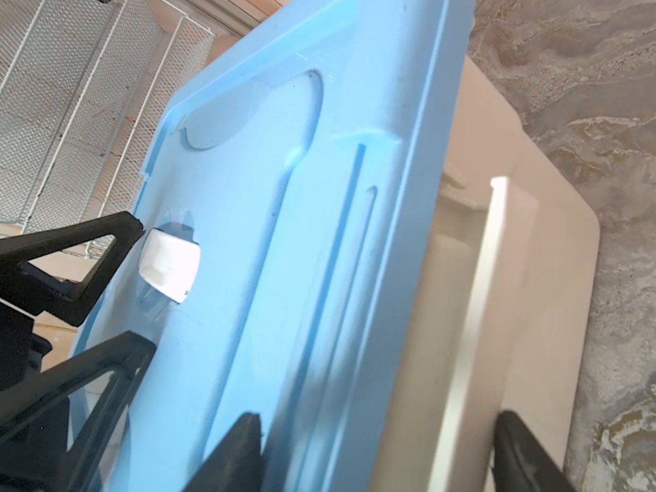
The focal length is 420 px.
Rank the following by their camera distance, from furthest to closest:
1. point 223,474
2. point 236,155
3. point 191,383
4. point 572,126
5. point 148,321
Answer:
point 572,126, point 148,321, point 236,155, point 191,383, point 223,474

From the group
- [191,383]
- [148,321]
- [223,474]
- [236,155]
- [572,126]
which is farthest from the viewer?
[572,126]

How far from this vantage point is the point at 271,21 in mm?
188

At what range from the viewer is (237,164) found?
185mm

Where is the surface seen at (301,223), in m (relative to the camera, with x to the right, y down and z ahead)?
(-0.007, -0.007, 0.126)

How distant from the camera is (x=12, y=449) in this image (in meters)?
0.19

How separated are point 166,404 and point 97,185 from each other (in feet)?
1.64

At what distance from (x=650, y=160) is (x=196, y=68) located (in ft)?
1.81

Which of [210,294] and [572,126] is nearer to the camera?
[210,294]

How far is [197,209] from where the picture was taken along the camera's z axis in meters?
0.21

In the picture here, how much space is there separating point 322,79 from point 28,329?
0.23m

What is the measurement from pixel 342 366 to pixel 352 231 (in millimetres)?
29

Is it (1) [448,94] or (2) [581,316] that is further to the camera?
(2) [581,316]

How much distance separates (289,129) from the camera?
149 millimetres

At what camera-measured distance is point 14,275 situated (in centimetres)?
25.3

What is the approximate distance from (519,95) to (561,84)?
0.107ft

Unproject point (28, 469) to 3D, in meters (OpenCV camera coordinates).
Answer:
(-0.116, 0.081, 0.188)

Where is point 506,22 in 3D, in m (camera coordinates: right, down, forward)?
(0.147, -0.173, 0.311)

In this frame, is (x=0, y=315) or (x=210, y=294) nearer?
(x=210, y=294)

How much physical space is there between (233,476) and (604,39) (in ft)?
0.98

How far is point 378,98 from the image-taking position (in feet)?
0.34

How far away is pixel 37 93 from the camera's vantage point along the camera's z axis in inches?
20.55

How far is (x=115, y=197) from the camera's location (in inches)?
22.64
